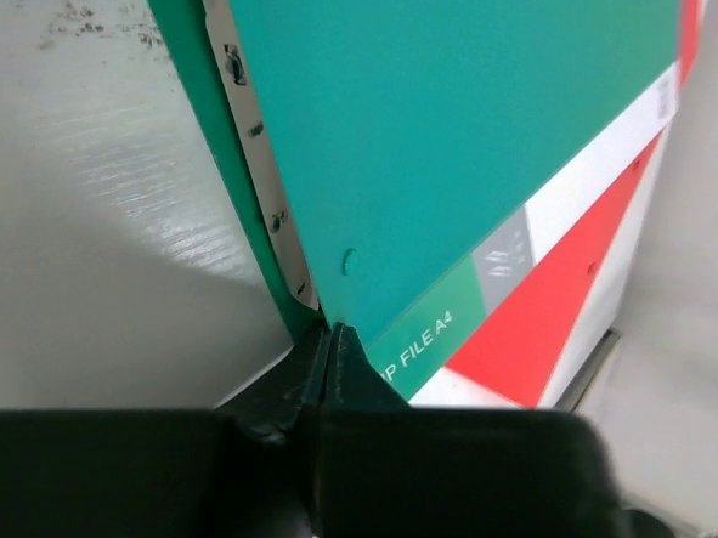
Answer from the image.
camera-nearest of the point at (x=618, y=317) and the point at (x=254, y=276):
the point at (x=254, y=276)
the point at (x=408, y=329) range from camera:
6.8 in
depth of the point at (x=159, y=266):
4.1 in
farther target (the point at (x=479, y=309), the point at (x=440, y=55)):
the point at (x=479, y=309)
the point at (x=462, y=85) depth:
6.3 in
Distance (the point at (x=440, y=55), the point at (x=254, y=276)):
3.5 in
